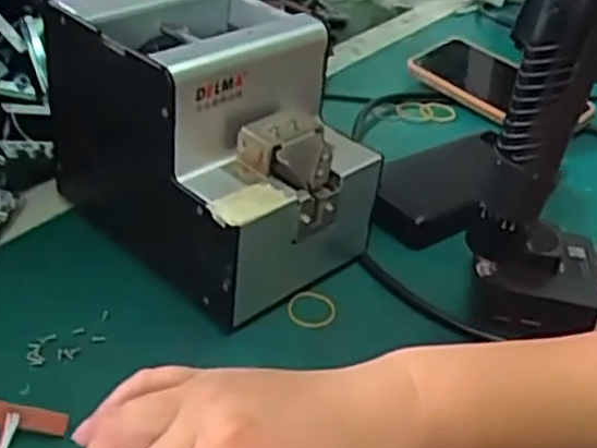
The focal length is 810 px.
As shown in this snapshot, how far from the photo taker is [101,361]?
1.489 ft

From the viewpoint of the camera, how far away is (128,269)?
0.522 m

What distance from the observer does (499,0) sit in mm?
1055

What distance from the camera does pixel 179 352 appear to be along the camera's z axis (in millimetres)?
466

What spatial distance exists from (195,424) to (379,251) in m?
0.274

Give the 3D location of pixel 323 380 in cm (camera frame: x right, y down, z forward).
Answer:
(1.0, 6.4, 33.2)

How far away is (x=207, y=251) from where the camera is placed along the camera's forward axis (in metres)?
0.461

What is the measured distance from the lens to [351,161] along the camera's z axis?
499mm

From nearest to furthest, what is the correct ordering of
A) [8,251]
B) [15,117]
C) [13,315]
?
[13,315], [8,251], [15,117]

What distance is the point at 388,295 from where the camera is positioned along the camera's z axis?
0.522 metres

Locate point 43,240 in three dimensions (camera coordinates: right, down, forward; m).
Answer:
(-0.173, 0.011, 0.542)

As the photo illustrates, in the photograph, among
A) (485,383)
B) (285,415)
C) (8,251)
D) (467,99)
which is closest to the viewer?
(285,415)

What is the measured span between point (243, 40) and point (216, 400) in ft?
0.789

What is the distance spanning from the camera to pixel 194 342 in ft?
1.549

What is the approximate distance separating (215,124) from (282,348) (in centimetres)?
13.9

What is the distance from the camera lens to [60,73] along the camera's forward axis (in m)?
0.534

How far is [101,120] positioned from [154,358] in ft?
0.511

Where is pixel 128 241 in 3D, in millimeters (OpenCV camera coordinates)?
(-112, 11, 529)

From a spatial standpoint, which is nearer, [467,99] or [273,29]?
[273,29]

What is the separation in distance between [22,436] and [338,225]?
0.225m

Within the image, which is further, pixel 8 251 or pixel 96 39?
pixel 8 251

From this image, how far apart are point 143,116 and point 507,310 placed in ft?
0.827
